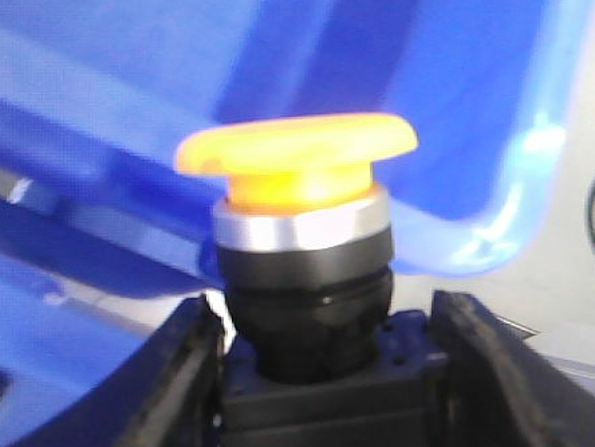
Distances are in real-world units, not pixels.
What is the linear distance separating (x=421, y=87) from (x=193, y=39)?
0.122 metres

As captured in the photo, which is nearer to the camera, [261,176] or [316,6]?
[261,176]

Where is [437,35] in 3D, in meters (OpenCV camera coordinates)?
(0.068, -0.091, 0.312)

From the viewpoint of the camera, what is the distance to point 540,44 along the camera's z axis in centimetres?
19.2

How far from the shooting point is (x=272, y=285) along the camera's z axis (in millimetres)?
95

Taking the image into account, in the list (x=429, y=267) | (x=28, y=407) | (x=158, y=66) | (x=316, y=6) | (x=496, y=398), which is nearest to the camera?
(x=496, y=398)

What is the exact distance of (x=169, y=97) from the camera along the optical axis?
0.328 m

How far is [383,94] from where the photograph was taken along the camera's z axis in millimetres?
355

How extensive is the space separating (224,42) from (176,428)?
0.940ft

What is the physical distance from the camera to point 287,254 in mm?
94

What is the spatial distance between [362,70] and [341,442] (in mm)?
287

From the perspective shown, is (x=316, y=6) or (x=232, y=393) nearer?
(x=232, y=393)

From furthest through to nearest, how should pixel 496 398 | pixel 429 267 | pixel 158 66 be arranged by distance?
pixel 158 66
pixel 429 267
pixel 496 398

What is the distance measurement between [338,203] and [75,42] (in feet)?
0.873

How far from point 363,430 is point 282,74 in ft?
0.896

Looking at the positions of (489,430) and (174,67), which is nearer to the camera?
(489,430)

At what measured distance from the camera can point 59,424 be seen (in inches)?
2.91

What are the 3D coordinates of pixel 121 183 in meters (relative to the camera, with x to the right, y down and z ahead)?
(-0.050, -0.012, 0.189)

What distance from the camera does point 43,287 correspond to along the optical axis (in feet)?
0.700

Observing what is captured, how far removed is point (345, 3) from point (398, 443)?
0.310 meters

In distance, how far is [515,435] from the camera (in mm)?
77

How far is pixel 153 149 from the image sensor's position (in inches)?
6.24

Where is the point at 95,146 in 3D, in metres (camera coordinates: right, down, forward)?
(-0.051, -0.019, 0.167)
